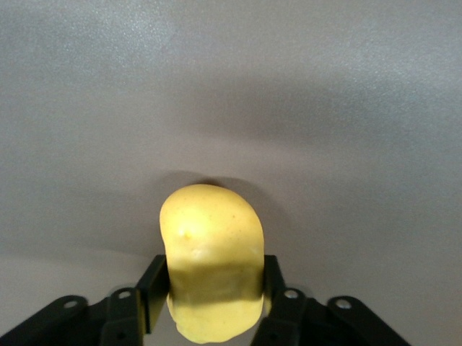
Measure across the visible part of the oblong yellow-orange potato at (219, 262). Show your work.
True size ≈ 4.9 cm
Opposite edges: (168, 267), (263, 258)
Apparent size = sqrt((263 - 168)^2 + (267 - 258)^2) = 95 px
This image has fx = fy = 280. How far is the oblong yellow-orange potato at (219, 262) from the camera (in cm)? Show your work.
Depth = focal length * true size / apparent size = 280 * 4.9 / 95 = 14.4 cm
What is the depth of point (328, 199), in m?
0.17
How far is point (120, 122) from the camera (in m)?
0.15
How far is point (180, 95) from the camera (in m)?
0.15
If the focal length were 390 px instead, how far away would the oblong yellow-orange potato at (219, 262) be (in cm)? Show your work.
Depth = focal length * true size / apparent size = 390 * 4.9 / 95 = 20.1 cm
